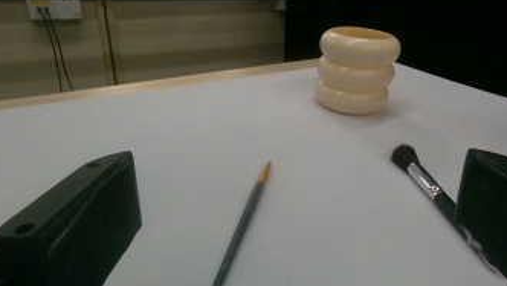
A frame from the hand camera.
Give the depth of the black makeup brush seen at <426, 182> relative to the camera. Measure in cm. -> 29.9 cm.
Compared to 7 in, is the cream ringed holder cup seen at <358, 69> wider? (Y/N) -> N.
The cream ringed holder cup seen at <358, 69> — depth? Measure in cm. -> 41.3 cm.
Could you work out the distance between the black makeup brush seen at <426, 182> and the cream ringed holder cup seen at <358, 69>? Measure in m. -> 0.173 m.
